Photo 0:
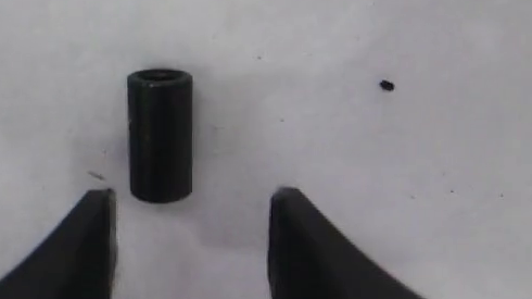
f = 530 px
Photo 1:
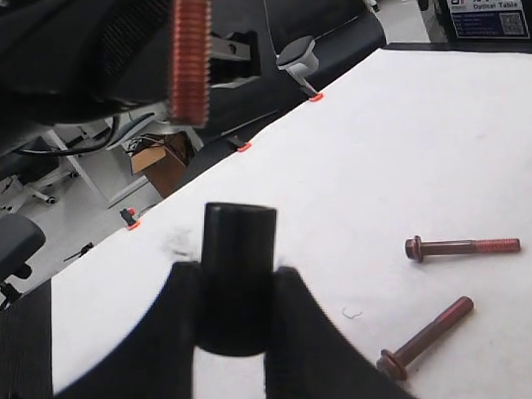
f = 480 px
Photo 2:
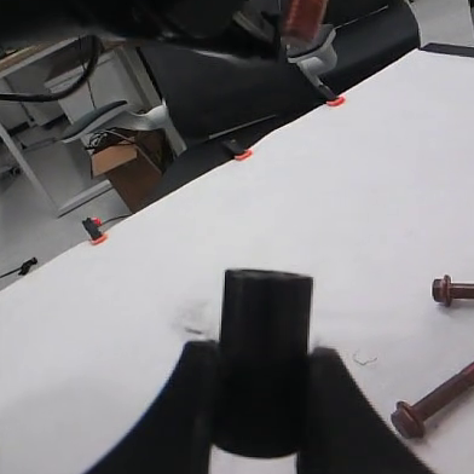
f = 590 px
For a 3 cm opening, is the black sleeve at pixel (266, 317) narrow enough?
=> Yes
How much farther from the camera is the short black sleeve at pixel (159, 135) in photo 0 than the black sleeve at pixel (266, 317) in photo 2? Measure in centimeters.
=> 3.4 cm
